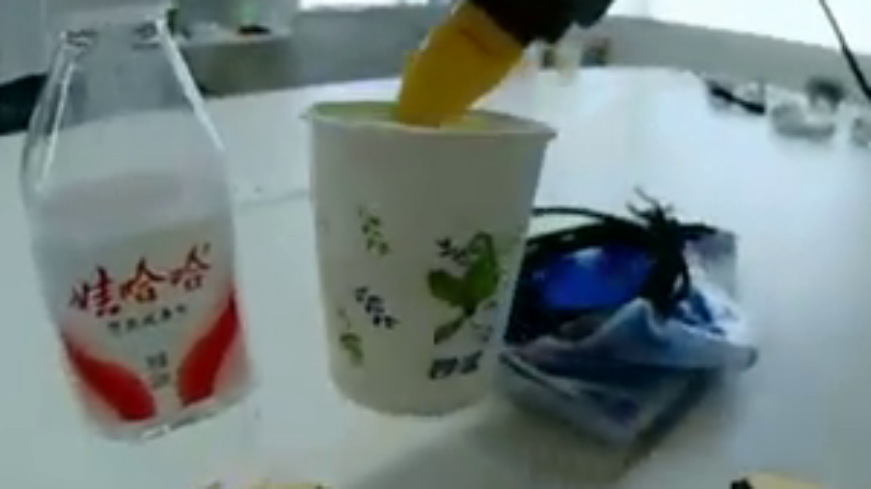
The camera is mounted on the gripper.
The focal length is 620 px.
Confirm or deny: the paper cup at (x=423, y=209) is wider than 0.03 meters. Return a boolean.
True
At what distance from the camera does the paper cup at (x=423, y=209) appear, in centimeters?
That's 15.6 centimeters.
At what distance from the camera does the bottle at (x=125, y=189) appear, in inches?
Its depth is about 4.4 inches.
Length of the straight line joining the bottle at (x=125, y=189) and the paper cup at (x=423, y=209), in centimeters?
The distance is about 7.4 centimeters.
